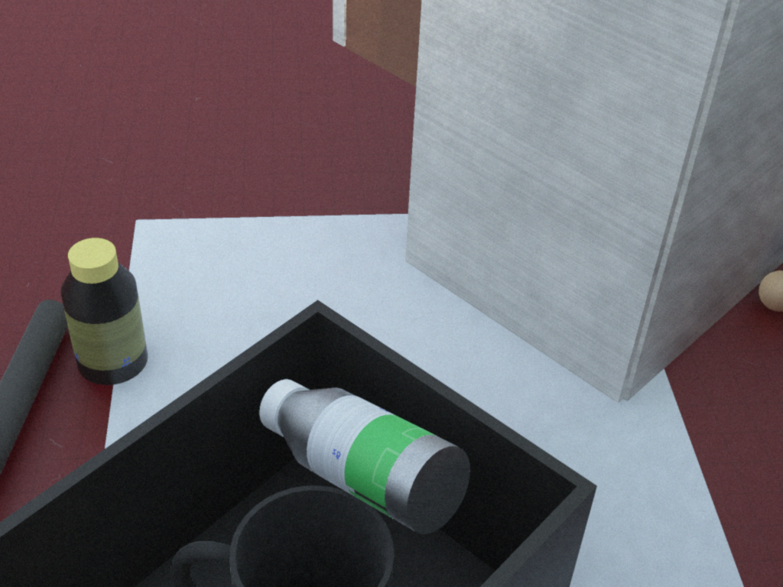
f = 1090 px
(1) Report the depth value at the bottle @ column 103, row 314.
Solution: Approximately 27.9 in
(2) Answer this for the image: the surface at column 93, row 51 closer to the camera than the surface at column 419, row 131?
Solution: No
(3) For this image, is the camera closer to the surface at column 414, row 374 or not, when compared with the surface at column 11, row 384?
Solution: Yes
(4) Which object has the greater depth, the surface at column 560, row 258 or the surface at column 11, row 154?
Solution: The surface at column 11, row 154
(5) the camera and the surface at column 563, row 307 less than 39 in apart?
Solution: Yes
